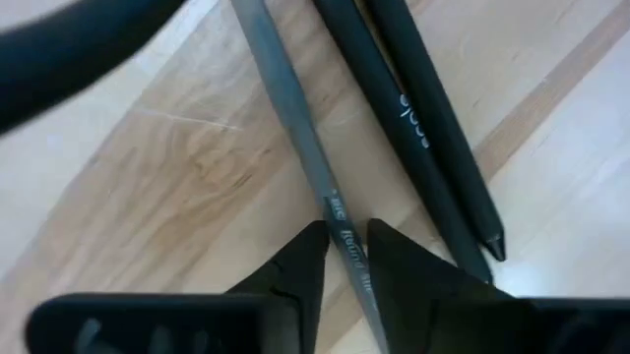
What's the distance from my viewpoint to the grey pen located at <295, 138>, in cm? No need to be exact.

~9cm

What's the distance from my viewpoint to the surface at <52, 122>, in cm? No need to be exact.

~9cm

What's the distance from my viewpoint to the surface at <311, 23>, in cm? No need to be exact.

~9cm

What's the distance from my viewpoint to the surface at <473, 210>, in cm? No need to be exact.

~9cm

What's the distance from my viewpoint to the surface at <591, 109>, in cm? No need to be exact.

~9cm

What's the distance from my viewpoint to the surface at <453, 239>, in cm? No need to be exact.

~10cm

